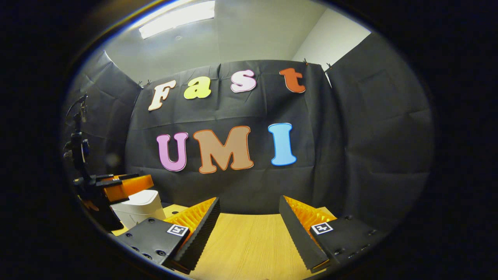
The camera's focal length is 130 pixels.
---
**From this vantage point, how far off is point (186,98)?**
87.4 cm.

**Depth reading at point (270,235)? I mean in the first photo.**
48.2 cm.

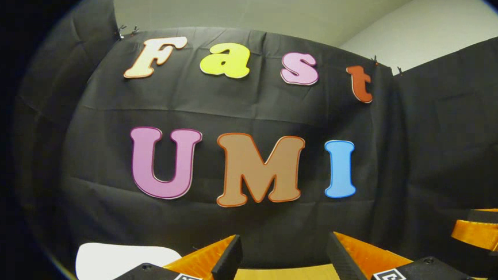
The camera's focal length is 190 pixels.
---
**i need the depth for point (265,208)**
61.7 cm.

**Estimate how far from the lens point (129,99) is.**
66.4 cm.

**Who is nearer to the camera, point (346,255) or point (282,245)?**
Point (346,255).

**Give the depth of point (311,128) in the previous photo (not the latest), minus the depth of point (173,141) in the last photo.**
10.5 cm.

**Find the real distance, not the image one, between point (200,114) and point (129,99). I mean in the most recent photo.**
36.0 cm.

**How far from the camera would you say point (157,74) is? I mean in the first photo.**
141.0 cm.

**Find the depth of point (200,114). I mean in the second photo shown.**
67.1 cm.

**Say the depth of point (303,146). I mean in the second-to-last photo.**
74.8 cm.

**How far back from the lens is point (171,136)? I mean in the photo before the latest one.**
81.9 cm.

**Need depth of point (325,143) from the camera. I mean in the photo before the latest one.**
72.6 cm.

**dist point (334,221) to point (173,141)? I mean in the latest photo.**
72.7 cm.

